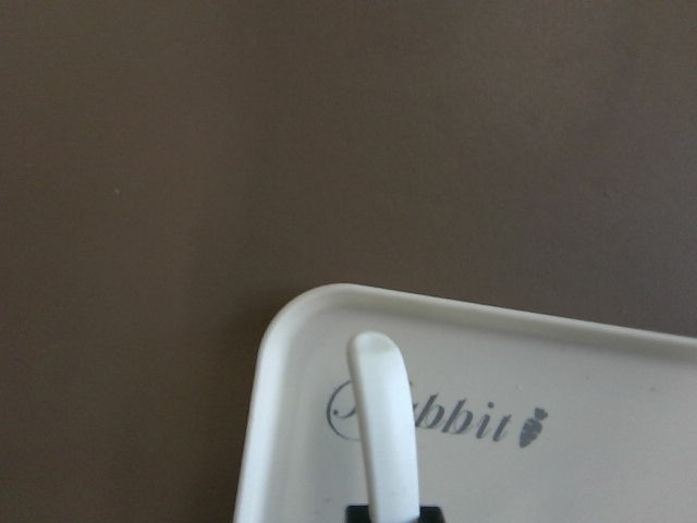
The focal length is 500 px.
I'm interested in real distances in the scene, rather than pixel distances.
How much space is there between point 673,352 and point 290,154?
174mm

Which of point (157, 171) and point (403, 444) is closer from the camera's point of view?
point (403, 444)

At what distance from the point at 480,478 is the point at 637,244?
11.4 cm

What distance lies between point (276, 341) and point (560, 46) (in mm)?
169

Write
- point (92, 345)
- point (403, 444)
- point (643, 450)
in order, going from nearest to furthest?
point (403, 444)
point (643, 450)
point (92, 345)

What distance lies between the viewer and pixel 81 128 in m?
0.225

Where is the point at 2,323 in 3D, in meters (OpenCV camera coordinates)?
(-0.155, 0.028, 0.224)

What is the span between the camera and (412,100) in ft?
0.701

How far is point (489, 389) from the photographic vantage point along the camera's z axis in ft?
0.666

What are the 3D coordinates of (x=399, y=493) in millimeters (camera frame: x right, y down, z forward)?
(14, 65, 141)

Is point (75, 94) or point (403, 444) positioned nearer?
point (403, 444)

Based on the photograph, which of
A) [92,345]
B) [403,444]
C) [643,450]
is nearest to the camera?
[403,444]

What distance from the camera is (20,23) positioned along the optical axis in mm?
230

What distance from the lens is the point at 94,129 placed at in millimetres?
225

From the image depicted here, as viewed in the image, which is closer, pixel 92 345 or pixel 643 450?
pixel 643 450

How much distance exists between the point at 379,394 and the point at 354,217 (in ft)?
0.285

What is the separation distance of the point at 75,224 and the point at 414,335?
156 mm

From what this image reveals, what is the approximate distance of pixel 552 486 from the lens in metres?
0.199

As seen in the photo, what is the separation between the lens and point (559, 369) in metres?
0.201

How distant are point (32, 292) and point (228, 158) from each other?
4.17 inches

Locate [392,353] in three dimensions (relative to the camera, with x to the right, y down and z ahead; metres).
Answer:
(0.013, 0.029, 0.157)

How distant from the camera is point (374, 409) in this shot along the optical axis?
14.8cm

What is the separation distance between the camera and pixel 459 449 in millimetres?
203
